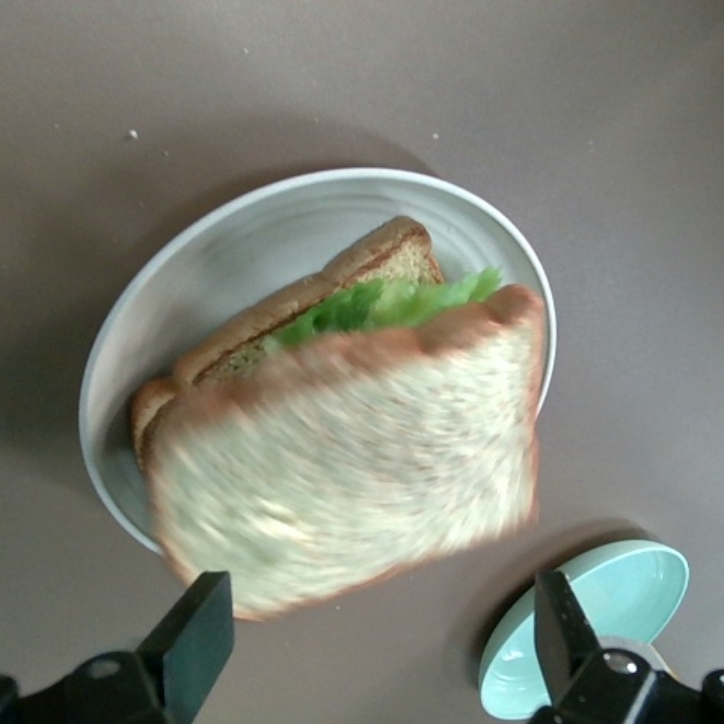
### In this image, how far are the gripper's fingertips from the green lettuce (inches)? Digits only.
4.2

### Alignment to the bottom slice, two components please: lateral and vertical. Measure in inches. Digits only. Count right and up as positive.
[-0.4, +3.8]

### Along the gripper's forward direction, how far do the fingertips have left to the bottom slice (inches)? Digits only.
2.6

